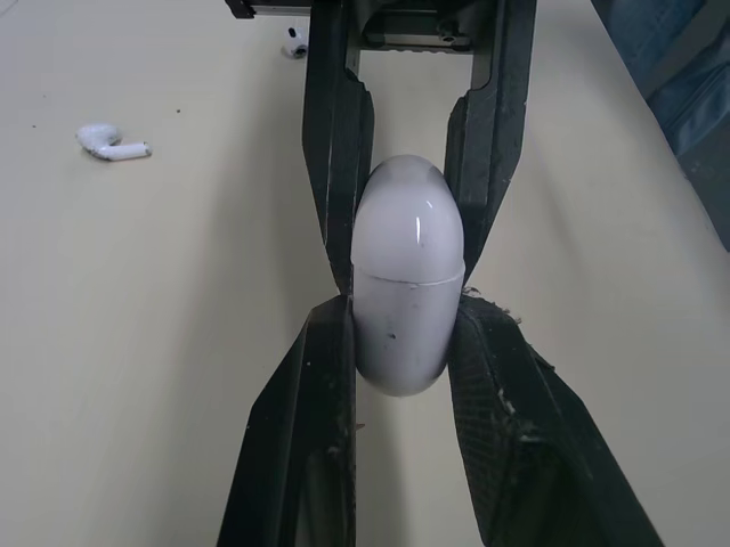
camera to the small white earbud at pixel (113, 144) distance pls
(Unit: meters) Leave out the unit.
0.206
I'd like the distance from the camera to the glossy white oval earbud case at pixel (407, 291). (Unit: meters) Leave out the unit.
0.075
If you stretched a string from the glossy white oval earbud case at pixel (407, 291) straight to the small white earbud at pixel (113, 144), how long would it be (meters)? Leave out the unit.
0.190
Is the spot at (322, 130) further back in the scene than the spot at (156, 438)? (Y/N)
N
